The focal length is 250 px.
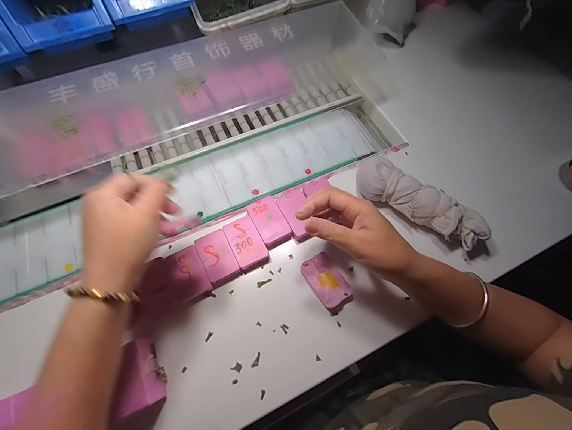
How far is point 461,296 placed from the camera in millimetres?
274

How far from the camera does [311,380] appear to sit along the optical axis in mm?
313

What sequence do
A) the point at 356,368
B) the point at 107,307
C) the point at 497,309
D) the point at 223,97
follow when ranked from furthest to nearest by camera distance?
the point at 223,97 → the point at 356,368 → the point at 497,309 → the point at 107,307

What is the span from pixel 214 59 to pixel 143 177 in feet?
0.835

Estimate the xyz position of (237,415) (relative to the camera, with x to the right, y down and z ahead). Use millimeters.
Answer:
(-57, 234, 297)

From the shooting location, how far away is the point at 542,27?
0.535 m

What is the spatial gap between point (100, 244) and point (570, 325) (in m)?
0.484

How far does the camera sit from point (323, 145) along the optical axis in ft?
1.478

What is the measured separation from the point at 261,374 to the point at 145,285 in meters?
0.189

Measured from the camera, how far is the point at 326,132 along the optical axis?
1.511 ft

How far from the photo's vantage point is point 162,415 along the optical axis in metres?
0.296

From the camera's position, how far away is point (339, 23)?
514mm

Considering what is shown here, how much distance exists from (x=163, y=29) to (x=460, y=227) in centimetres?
73.8

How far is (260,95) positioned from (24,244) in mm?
441

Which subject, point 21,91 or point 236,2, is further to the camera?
point 236,2

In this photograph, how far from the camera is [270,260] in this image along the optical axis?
37.5 cm

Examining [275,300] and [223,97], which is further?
[223,97]

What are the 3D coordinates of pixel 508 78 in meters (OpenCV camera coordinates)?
(0.609, -0.373, 0.696)

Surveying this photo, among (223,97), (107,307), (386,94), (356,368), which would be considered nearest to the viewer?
(107,307)

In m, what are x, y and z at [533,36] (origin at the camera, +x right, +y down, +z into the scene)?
(0.554, -0.398, 0.569)

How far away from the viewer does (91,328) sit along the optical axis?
0.616 ft

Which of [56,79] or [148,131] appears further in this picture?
[148,131]

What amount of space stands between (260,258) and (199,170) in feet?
0.608
